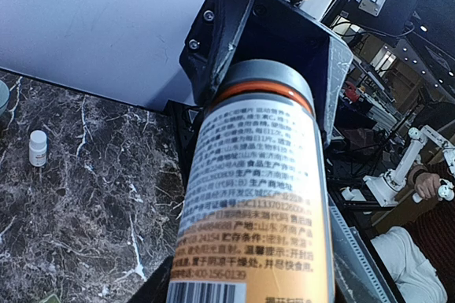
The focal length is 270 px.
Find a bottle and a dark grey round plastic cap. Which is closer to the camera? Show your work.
Bottle: at (37, 137), depth: about 34.3 cm
Dark grey round plastic cap: at (250, 70), depth: about 10.7 cm
Depths: 10.7 < 34.3
Closer: dark grey round plastic cap
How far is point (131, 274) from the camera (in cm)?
33.3
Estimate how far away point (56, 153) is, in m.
0.408
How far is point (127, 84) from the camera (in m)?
0.675
